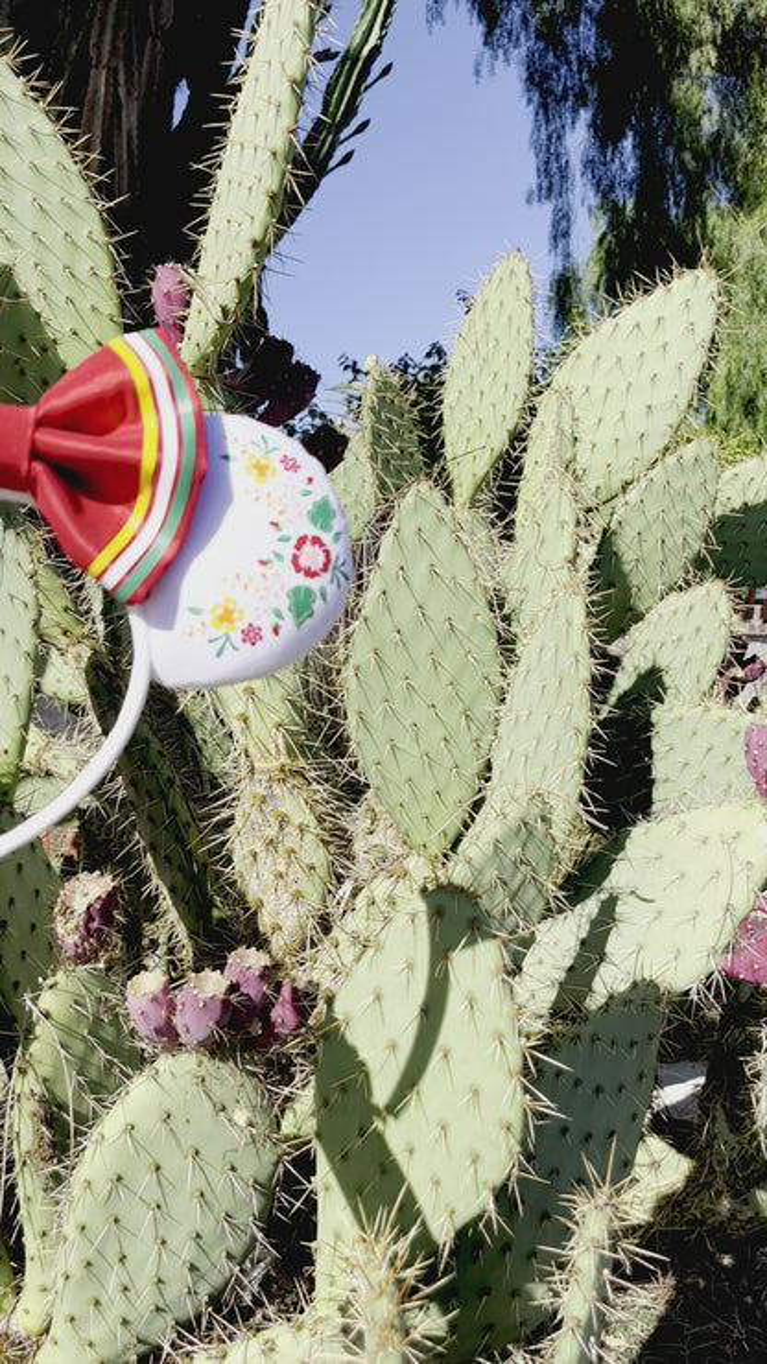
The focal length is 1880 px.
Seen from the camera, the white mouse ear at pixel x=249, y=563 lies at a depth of 73.5cm.
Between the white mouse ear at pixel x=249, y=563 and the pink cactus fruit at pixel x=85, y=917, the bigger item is the white mouse ear.
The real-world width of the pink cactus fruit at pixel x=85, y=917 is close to 3.7cm.
